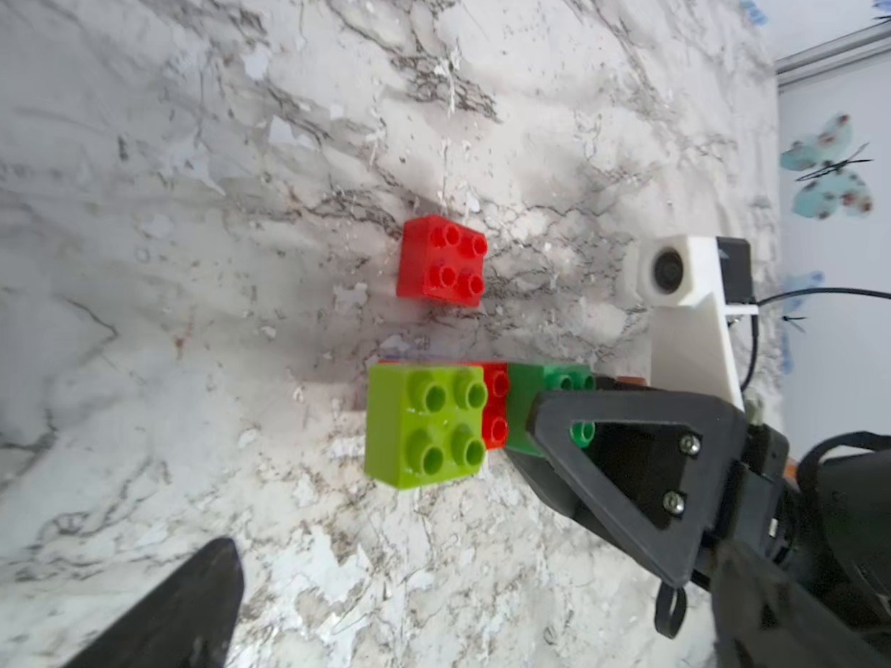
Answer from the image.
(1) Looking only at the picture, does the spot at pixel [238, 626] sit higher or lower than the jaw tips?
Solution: The spot at pixel [238, 626] is lower in the picture.
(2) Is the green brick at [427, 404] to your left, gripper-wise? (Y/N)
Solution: Y
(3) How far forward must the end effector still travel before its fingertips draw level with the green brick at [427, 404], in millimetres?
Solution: The forward distance from the fingertips along the approach axis to the green brick at [427, 404] is 52mm.
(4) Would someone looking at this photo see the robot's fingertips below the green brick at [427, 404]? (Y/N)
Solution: Y.
